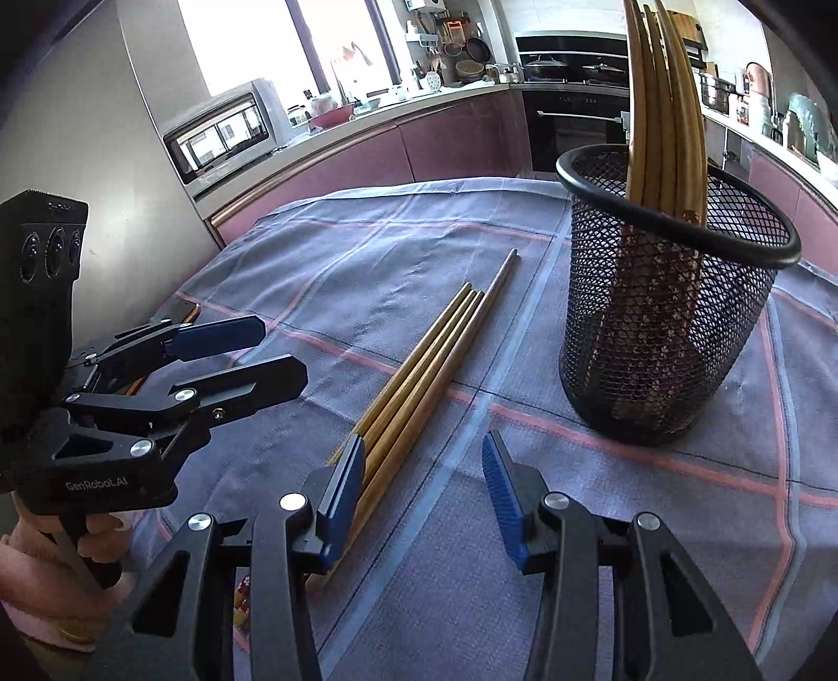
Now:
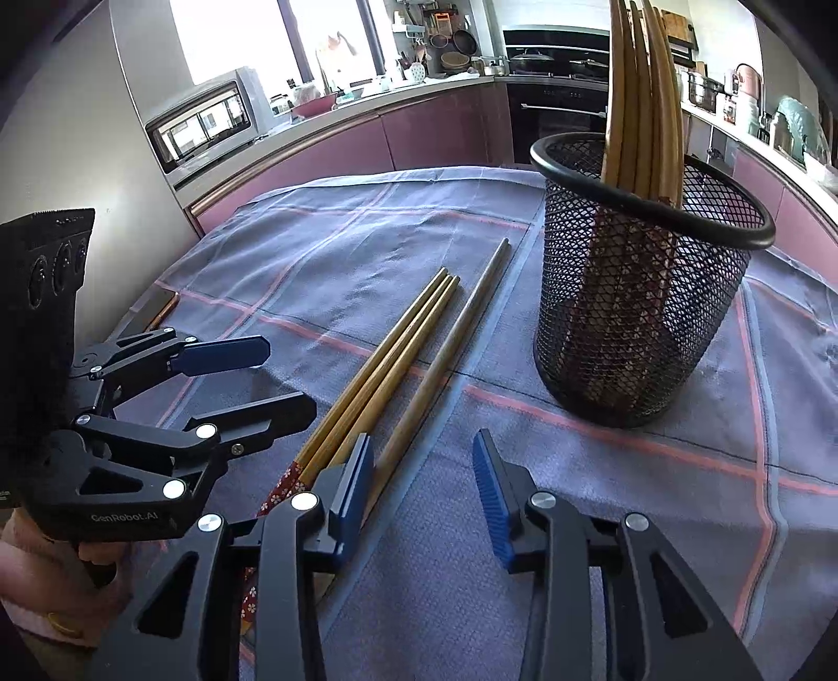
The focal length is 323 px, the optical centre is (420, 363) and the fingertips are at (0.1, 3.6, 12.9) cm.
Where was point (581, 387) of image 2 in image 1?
[607, 406]
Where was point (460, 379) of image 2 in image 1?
[485, 397]
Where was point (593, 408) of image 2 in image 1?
[618, 426]
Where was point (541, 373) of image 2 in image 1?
[567, 391]
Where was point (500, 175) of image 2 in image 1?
[522, 186]
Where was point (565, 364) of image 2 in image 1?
[592, 383]
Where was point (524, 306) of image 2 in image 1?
[548, 322]
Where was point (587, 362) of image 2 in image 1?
[614, 381]
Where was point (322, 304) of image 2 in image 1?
[345, 318]
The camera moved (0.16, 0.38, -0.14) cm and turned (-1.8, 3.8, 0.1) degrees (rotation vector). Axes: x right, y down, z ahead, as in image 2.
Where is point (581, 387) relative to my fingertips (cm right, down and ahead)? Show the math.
Same point in image 1: (607, 406)
Lens distortion: too large to triangulate
Estimated depth ≈ 12.0 cm
Right of the camera ≈ 6.6 cm
Down from the camera ≈ 1.0 cm
From the fingertips = (right, down, depth) - fingertips = (6.6, 1.0, 12.0) - (0.1, 3.6, 12.9) = (6.5, -2.6, -0.9) cm
Between the fingers? no
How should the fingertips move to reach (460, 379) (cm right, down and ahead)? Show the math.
Same point in image 1: (485, 397)
Lens distortion: small
Without the rotation = (485, 397) rotated by (1.8, -3.8, -0.1) degrees = (463, 386)
Parallax in y = 386 - 379 = 7 px, too small to triangulate
Estimated depth ≈ 15.1 cm
Right of the camera = (x - centre x) * depth / focal length = (460 - 420) * 15.1 / 323 = 1.9 cm
Down from the camera = (y - centre y) * depth / focal length = (379 - 363) * 15.1 / 323 = 0.7 cm
From the fingertips = (right, down, depth) - fingertips = (1.9, 0.7, 15.1) - (0.1, 3.6, 12.9) = (1.8, -2.9, 2.2) cm
Between the fingers? no
